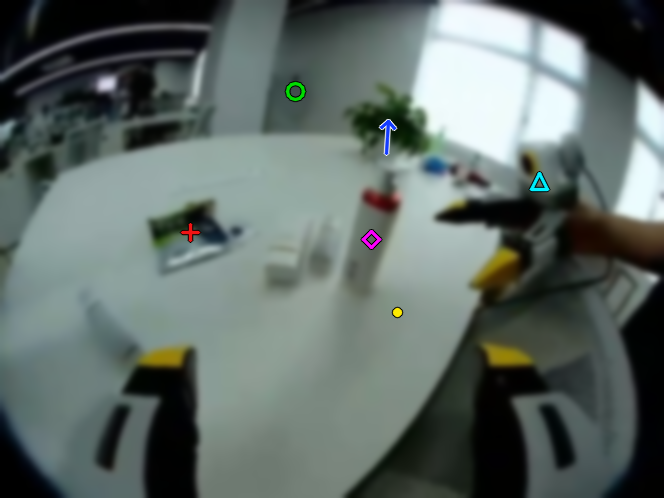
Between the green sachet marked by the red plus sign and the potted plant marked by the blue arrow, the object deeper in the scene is the potted plant.
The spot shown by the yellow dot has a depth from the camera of twenty-nine centimetres.
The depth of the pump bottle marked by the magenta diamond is twenty-six centimetres.
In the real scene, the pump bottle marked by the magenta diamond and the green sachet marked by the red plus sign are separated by twenty-eight centimetres, point to point.
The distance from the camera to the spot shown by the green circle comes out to two hundred ninety-eight centimetres.
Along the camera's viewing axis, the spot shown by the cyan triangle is seventeen centimetres out.
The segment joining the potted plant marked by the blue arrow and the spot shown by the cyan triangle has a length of eighty-three centimetres.
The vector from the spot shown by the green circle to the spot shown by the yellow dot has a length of three hundred sixty-five centimetres.
